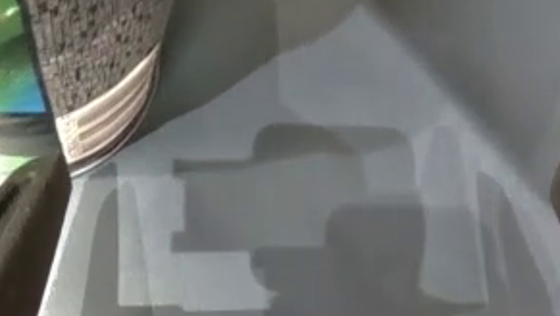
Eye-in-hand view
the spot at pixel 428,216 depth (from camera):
7.6 inches
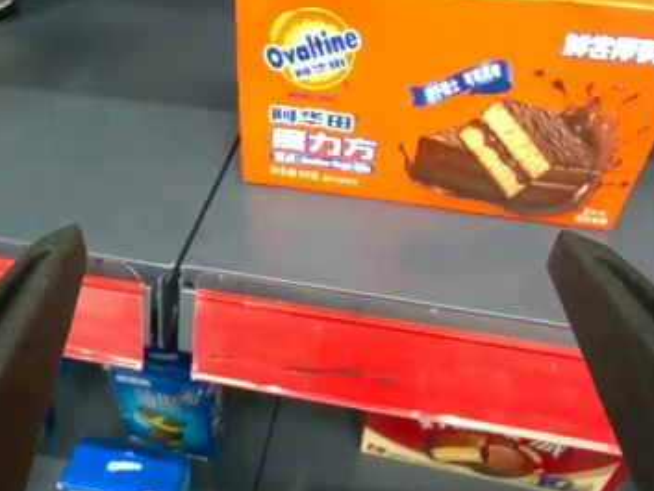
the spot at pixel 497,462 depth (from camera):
23.9 inches
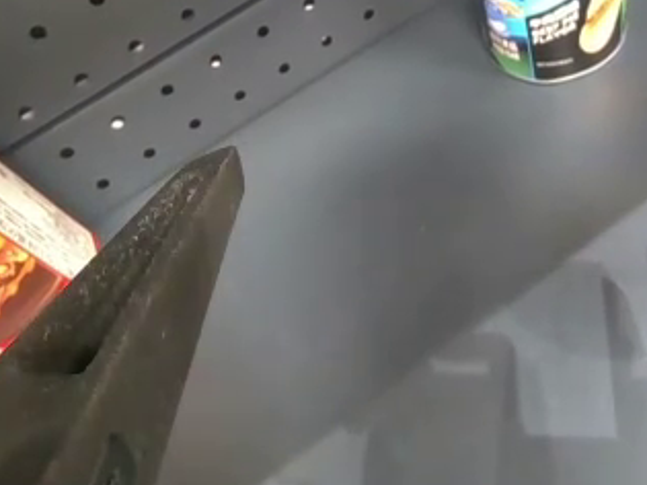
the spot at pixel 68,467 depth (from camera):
3.0 inches
